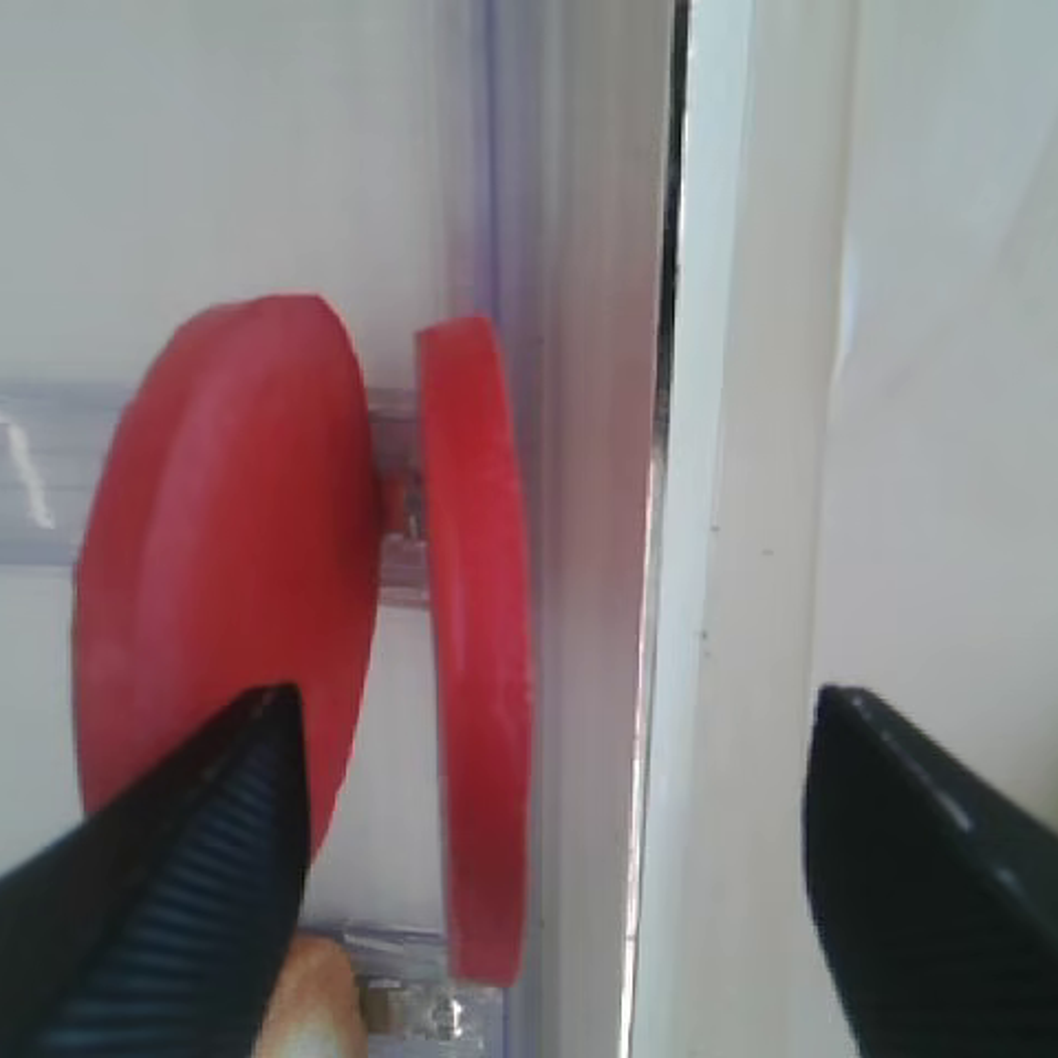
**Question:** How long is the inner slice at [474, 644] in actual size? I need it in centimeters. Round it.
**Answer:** About 8 cm.

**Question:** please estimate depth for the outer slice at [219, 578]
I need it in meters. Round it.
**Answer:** About 0.11 m.

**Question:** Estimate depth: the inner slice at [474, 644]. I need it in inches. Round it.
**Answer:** About 4 in.

